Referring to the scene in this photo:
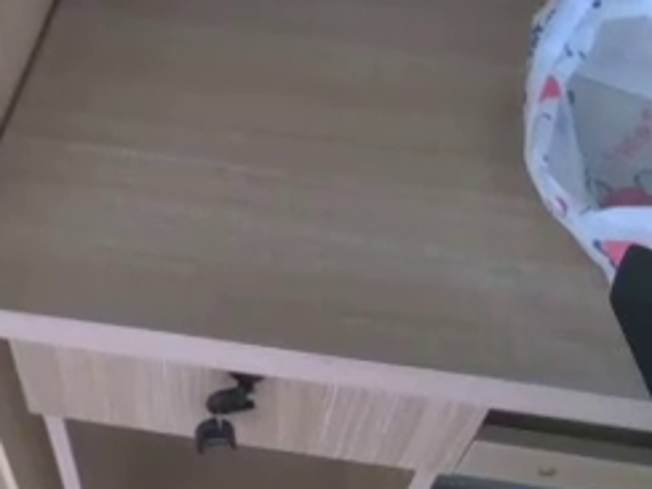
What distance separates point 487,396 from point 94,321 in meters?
0.218

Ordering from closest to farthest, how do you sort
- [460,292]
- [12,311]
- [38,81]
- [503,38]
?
[12,311]
[460,292]
[38,81]
[503,38]

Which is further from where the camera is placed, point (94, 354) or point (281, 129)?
point (281, 129)

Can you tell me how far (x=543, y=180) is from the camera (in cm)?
51.7

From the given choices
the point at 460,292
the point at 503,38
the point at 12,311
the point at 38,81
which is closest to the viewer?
the point at 12,311

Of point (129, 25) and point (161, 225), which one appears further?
point (129, 25)

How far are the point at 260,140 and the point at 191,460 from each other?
55.9 cm

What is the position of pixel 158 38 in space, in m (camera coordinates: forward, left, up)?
(0.627, 0.117, 0.144)

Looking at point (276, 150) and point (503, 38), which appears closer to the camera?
point (276, 150)

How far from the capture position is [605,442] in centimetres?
59.7

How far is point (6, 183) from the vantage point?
0.525 metres

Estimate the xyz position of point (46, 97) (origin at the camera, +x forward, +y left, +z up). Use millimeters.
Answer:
(577, 184, 97)

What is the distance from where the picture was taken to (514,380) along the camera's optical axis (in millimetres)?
487

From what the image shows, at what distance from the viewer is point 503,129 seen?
0.613 m

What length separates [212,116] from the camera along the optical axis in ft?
1.919

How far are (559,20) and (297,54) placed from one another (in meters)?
0.169

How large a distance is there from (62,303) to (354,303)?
163 mm

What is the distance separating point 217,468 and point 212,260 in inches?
22.67

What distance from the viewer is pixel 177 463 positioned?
1.016 m

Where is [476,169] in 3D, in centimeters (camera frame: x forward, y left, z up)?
(58.6, -9.4, 4.5)

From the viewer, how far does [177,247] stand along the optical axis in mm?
514

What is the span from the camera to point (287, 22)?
657mm

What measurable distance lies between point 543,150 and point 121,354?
0.875 ft
